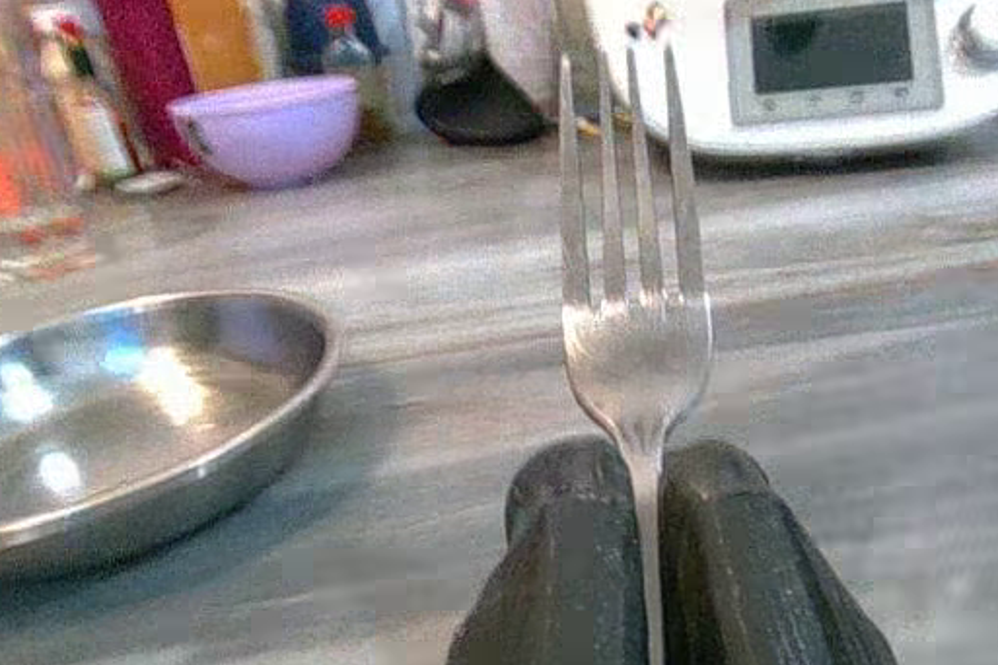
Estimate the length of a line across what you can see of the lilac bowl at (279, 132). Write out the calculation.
Physical size ≈ 12.1 cm
Endpoints: (192, 147), (357, 120)
Size in the image = √((357 - 192)² + (147 - 120)²) = 167 px
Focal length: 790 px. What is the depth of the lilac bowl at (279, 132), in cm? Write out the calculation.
Depth = focal length × physical size / size in the image = 790 × 12.1 / 167 = 57.2 cm
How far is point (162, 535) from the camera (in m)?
0.21
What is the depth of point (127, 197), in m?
0.63
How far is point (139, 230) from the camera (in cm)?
53.5
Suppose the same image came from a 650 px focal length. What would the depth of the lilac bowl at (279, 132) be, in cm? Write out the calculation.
Depth = focal length × physical size / size in the image = 650 × 12.1 / 167 = 47.1 cm
